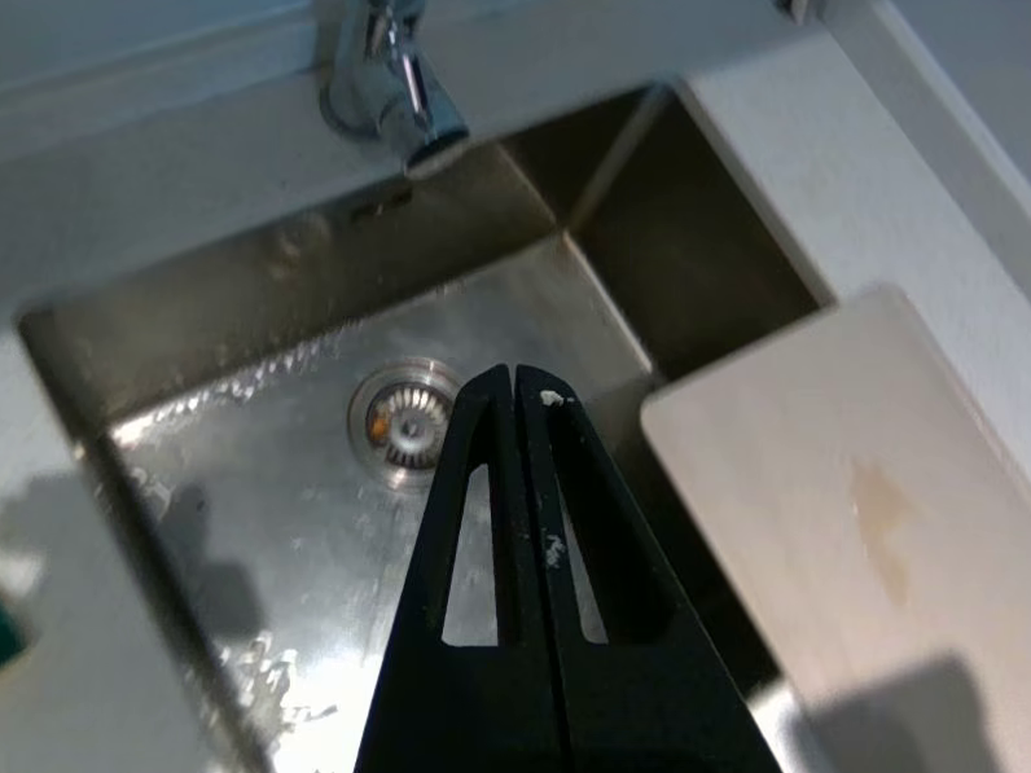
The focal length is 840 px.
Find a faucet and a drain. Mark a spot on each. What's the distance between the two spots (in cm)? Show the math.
Faucet: at (385, 100), depth ≈ 47.5 cm
Drain: at (402, 398), depth ≈ 73.0 cm
Gap across the image ≈ 16.3 cm
Depth gap = 73.0 - 47.5 = 25.5 cm
Straight-line distance = √(gap across the image² + depth gap²) = √(16.3² + 25.5²) = 30.3 cm
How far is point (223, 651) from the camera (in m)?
0.629
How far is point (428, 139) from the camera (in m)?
0.461
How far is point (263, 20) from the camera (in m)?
0.503
